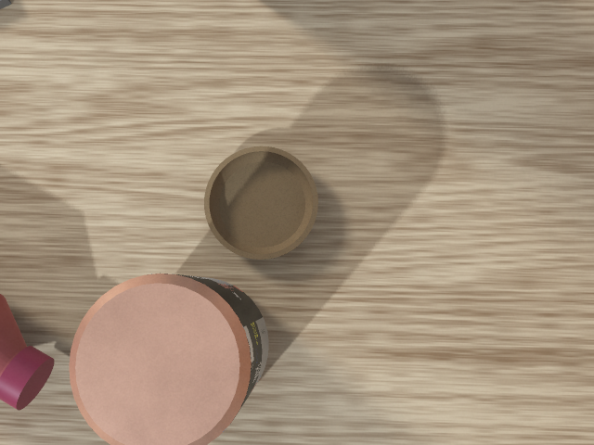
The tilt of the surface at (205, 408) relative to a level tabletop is 0°.
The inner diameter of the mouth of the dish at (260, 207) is 2.3 inches.
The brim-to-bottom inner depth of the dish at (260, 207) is 0.4 inches.
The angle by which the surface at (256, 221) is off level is 0°.
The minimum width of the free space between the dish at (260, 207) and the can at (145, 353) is 0.6 inches.
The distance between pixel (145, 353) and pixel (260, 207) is 5.3 inches.
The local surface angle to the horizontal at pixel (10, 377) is 4°.
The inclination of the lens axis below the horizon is 84°.
